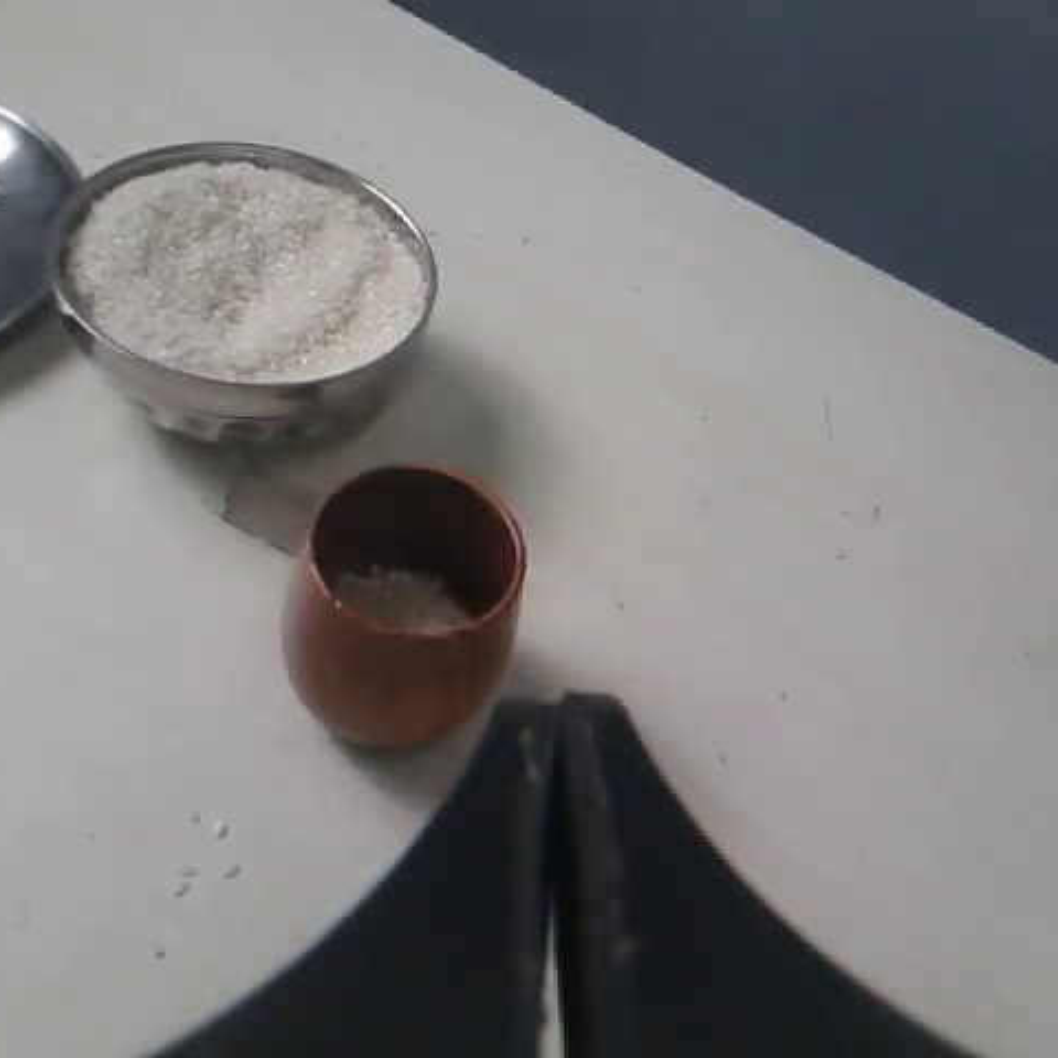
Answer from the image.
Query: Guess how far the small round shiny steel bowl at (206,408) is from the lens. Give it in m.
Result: Around 0.373 metres.
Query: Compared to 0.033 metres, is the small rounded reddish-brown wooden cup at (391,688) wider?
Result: Yes.
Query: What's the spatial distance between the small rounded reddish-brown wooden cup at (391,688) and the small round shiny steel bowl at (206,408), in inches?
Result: Around 4.9 inches.
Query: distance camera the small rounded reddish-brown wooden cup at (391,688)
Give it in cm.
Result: Approximately 31.8 centimetres.
